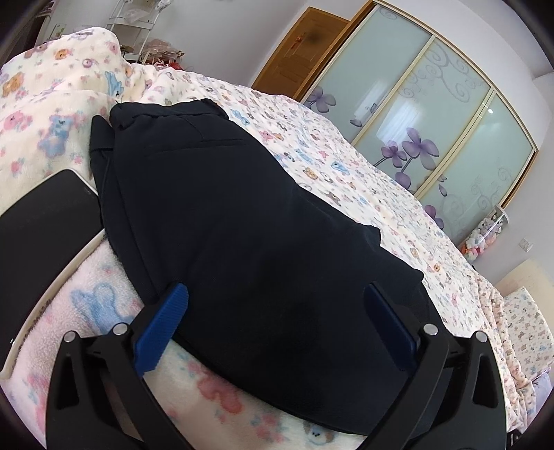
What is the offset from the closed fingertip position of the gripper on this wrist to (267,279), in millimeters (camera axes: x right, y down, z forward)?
(-6, -2, 1)

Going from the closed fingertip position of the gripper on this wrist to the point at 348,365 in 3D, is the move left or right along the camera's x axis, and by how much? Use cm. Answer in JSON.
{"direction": "right", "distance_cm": 4.6}

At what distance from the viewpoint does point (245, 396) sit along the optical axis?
7.8 centimetres

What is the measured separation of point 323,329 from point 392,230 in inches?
15.46

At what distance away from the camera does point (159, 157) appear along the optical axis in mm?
139

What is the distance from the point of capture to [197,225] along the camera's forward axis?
0.13 meters

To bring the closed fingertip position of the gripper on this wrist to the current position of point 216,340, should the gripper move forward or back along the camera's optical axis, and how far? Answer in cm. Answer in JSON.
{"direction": "back", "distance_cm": 3.9}

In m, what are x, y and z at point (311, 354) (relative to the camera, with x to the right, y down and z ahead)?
(0.020, 0.074, 0.106)

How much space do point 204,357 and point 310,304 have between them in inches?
2.90

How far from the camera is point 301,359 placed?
0.10 meters

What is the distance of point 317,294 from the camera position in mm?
137

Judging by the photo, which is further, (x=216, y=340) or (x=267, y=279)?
(x=267, y=279)

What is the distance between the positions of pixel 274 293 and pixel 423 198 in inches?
88.58

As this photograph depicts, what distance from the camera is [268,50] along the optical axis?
7.652 ft

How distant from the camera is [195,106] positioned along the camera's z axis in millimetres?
219

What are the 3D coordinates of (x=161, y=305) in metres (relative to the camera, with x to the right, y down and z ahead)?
(-0.049, 0.033, 0.077)

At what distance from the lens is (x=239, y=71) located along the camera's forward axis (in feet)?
7.61

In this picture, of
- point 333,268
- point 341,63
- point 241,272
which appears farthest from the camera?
point 341,63

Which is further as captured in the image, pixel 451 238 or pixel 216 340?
pixel 451 238

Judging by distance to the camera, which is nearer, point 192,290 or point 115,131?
point 192,290

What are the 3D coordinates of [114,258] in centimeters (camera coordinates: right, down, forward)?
(-9.0, 1.7, 9.2)

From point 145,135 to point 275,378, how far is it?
19.7cm

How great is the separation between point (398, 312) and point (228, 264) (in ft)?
0.31

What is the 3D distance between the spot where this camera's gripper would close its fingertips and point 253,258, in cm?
2.1

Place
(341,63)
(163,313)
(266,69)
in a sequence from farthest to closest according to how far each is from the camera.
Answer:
(266,69), (341,63), (163,313)

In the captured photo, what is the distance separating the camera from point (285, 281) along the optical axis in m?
0.14

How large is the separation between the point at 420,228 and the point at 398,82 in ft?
5.56
